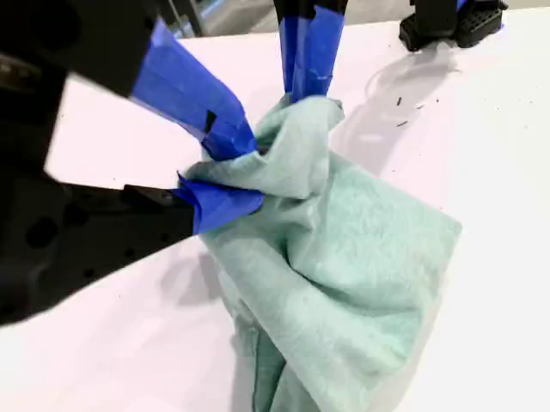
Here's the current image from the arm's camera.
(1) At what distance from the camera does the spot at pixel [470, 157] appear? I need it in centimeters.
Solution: 27.1 centimeters
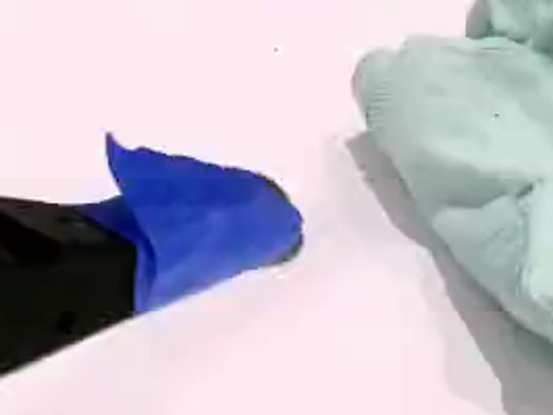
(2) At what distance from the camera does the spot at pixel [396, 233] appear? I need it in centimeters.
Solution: 20.5 centimeters
